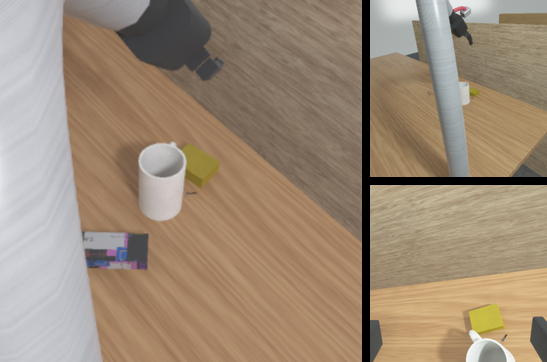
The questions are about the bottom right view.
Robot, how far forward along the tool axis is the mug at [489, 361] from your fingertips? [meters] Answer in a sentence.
The along-axis distance from the fingertips to the mug at [489, 361] works out to 0.252 m.

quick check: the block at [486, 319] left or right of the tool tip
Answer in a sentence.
Relative to my fingers, the block at [486, 319] is on my right.

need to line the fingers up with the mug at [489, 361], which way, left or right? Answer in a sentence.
In this image, the mug at [489, 361] sits on the gripper's right.

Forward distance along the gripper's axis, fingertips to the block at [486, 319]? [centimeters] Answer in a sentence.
Along where the gripper points, the separation between its tips and the block at [486, 319] is 29.6 cm.

